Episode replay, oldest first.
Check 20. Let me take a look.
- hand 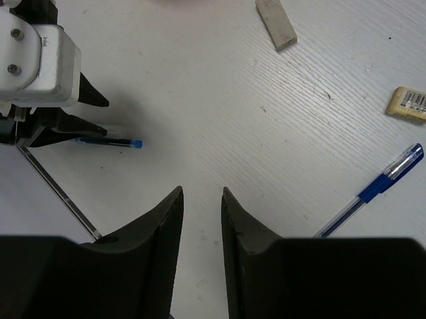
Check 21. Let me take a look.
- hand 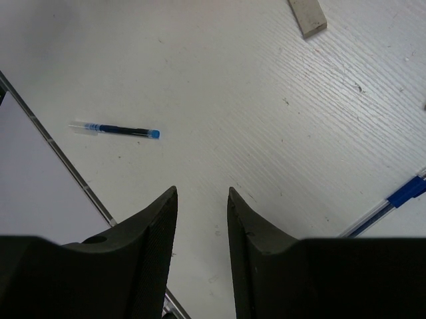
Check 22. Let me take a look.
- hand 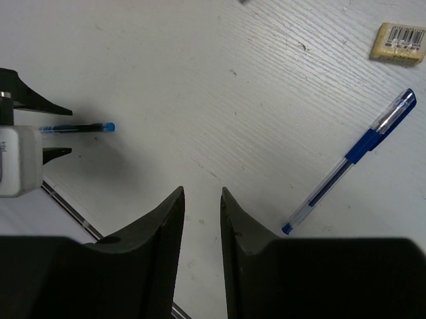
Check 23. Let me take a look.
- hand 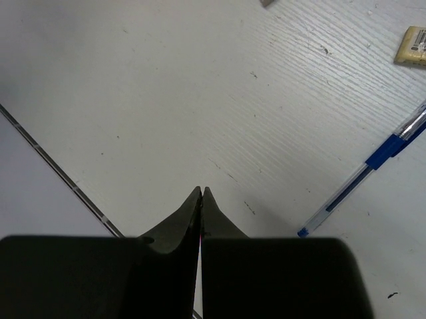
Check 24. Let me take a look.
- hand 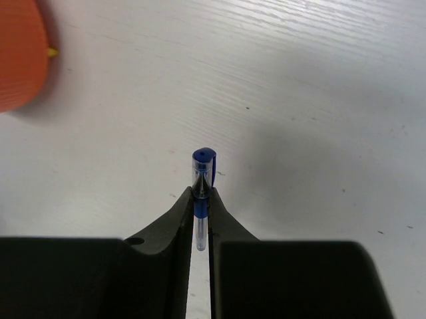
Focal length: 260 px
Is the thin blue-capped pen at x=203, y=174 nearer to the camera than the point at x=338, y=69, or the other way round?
The closer one is the thin blue-capped pen at x=203, y=174.

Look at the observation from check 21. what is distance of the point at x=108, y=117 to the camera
Roughly 13.1 inches from the viewpoint.

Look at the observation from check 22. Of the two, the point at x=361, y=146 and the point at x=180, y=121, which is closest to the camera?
The nearer one is the point at x=361, y=146.

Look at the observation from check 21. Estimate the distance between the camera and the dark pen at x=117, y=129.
It's about 12.8 inches away.

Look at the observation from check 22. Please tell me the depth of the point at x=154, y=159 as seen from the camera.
I'd say 11.0 inches.

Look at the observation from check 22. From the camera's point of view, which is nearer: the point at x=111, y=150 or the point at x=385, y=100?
The point at x=385, y=100, it seems.

